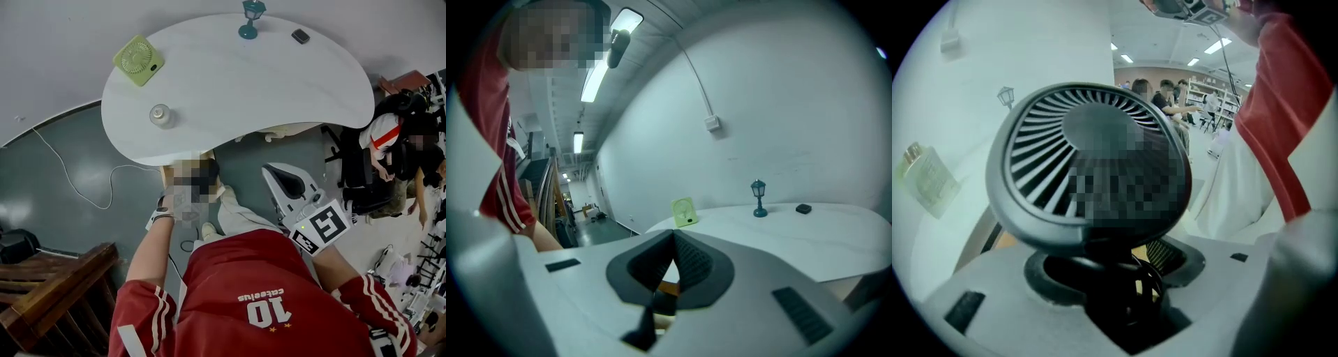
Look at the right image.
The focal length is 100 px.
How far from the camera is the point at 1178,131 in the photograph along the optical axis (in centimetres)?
117.6
